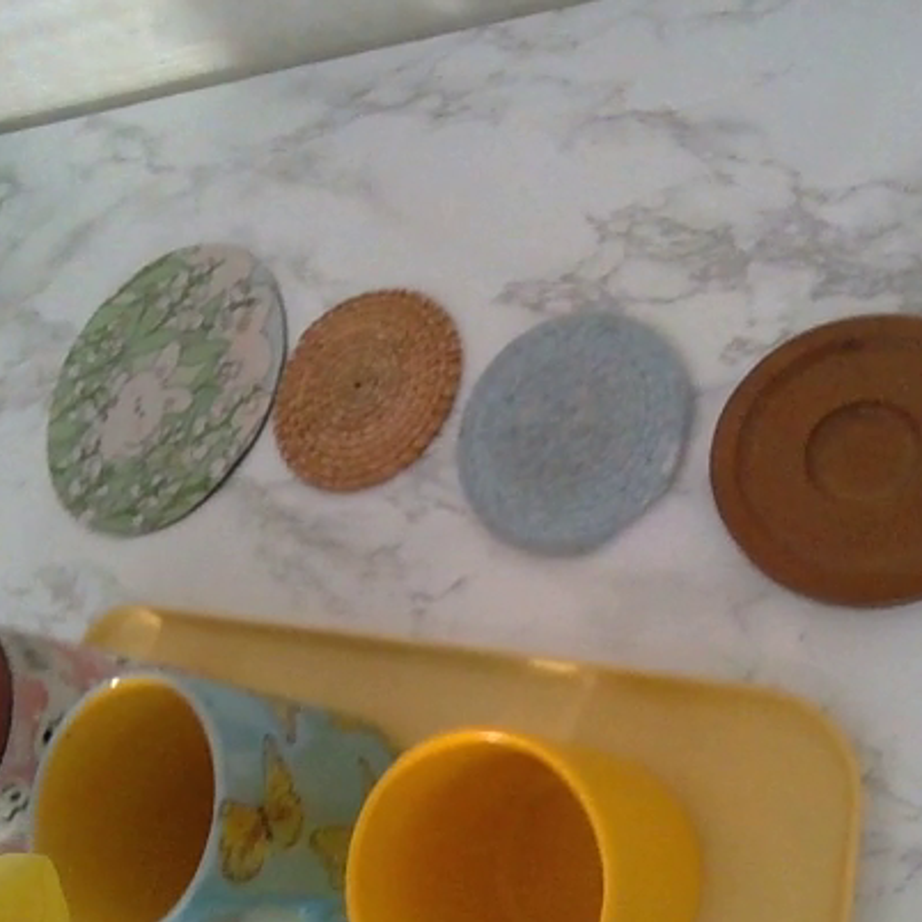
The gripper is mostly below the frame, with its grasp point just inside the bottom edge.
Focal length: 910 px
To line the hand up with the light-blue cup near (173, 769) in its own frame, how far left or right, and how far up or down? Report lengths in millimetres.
Left: 130 millimetres, then down: 145 millimetres
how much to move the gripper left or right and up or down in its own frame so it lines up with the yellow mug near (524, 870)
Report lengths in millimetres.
Right: 4 millimetres, then down: 168 millimetres
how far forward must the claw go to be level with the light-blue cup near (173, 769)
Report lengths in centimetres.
About 20.8 centimetres
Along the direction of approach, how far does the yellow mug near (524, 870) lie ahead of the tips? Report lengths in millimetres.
About 181 millimetres
